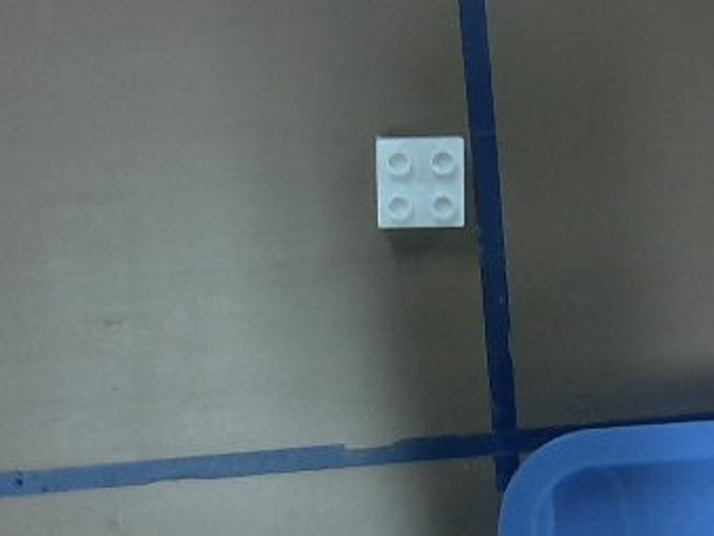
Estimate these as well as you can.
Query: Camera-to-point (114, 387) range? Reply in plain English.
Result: About 389 mm.
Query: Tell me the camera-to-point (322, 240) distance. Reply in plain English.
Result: Maybe 377 mm.
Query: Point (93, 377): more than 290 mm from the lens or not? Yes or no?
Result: yes
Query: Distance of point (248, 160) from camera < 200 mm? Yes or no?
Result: no
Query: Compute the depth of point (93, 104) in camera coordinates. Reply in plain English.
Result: The depth is 370 mm.
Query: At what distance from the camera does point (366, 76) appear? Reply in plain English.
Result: Estimated at 366 mm.
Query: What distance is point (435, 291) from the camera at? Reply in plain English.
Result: The depth is 379 mm.
